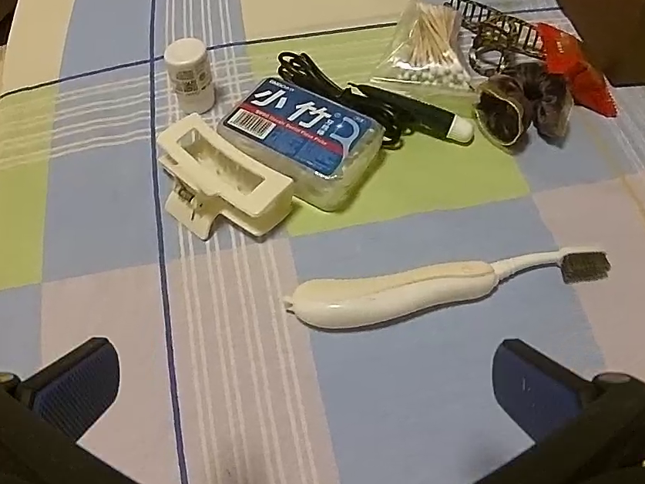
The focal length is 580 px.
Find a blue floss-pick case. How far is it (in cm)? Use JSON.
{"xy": [310, 135], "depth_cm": 31.9}
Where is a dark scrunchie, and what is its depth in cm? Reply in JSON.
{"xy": [526, 100], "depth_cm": 32.4}
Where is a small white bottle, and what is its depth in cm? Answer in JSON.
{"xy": [191, 73], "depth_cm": 34.4}
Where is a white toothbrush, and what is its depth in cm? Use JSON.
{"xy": [434, 293], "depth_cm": 28.0}
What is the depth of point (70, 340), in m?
0.286
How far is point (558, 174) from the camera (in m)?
0.333
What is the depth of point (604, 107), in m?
0.356
